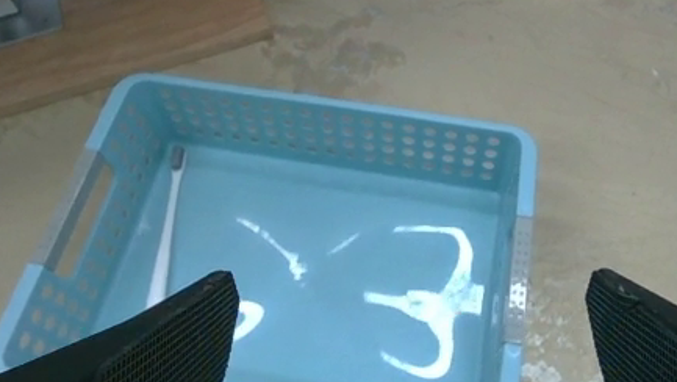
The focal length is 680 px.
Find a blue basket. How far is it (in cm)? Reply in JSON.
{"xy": [358, 204], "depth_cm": 51.6}
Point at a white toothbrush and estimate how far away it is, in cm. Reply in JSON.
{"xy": [179, 152], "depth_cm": 52.7}
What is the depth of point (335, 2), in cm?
63.0
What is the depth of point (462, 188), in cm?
52.3
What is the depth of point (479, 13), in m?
0.624
